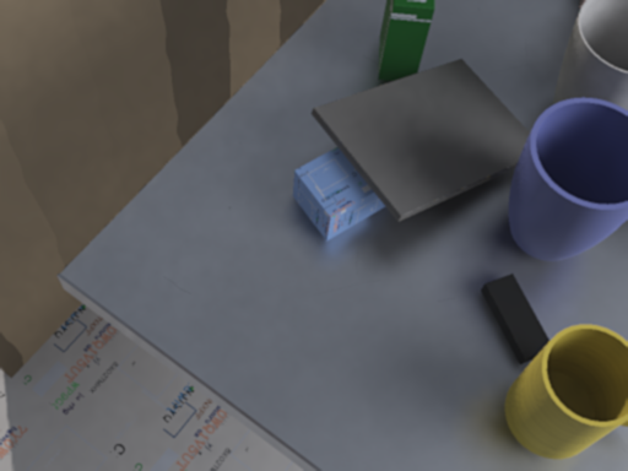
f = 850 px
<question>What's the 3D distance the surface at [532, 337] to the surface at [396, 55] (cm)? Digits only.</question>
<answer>25.6</answer>
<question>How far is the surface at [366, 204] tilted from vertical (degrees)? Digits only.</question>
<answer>1</answer>
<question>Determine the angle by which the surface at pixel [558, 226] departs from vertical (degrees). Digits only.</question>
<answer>3</answer>
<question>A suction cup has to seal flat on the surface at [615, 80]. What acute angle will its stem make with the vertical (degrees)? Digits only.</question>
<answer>87</answer>
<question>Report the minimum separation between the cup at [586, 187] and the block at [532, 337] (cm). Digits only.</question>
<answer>2.4</answer>
